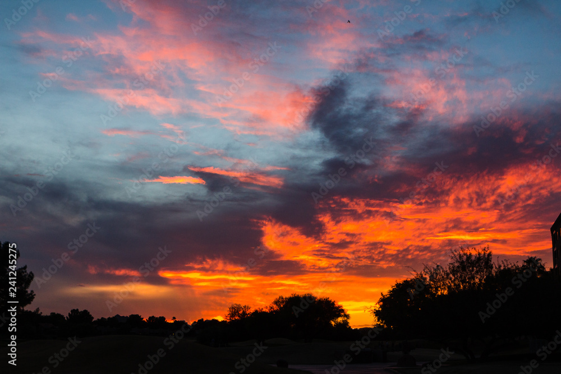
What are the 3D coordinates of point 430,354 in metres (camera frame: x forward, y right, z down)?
(68.62, 21.46, 23.91)

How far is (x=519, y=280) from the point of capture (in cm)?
4156

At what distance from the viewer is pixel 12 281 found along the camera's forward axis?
59.0 m

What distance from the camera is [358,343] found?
75188mm

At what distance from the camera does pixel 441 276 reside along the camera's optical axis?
45344 millimetres

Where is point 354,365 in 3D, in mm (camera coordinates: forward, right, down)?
(52594, 8147, 19554)

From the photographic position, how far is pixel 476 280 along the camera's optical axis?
44.6 m

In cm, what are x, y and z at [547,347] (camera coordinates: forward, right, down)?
(4216, 2344, 1410)

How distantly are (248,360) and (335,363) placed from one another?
2650 cm

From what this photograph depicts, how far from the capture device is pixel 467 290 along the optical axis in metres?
42.7

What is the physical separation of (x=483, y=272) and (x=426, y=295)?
6.23 meters

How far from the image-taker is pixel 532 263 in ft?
186

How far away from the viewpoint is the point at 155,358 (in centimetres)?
3131

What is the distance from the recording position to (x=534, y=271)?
45000 millimetres

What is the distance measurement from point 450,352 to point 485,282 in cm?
2859

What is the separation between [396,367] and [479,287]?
432 inches

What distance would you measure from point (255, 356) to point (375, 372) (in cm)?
2328
